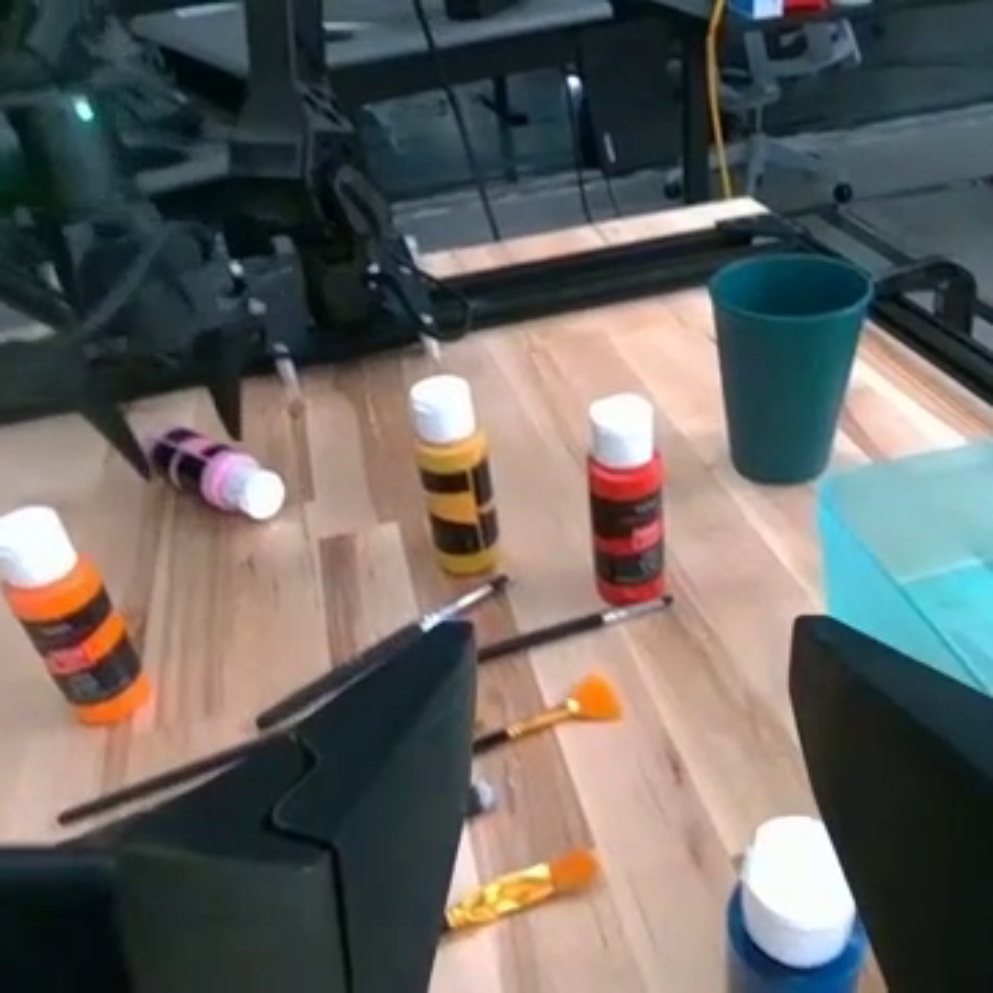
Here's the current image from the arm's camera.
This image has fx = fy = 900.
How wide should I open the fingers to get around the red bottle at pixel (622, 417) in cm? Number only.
3.0

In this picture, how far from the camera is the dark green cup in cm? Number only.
42.9

